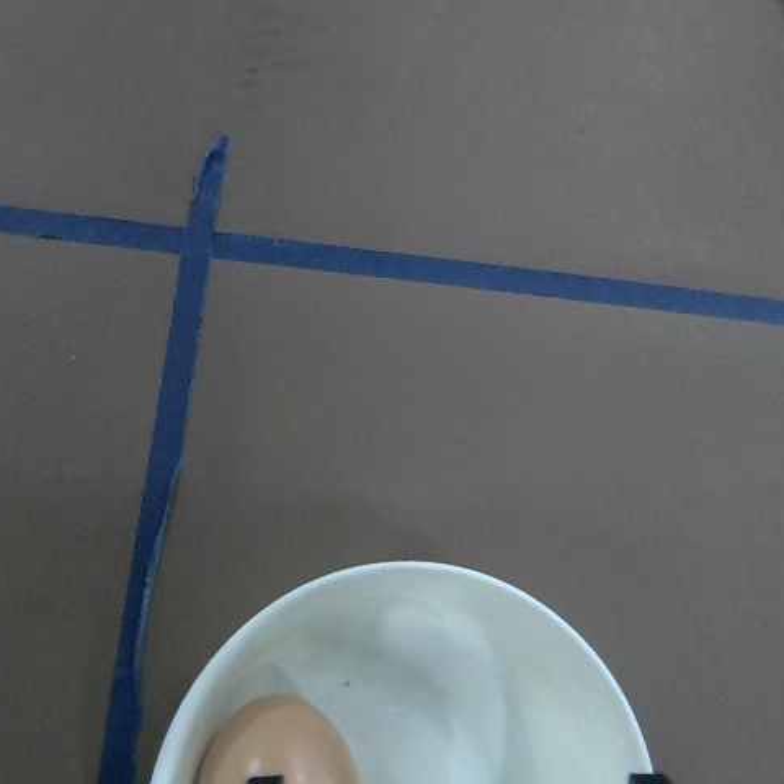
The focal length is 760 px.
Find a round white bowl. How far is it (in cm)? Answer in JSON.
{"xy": [417, 639], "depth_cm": 21.6}
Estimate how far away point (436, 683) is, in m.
0.22
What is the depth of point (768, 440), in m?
0.26
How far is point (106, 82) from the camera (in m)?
0.27
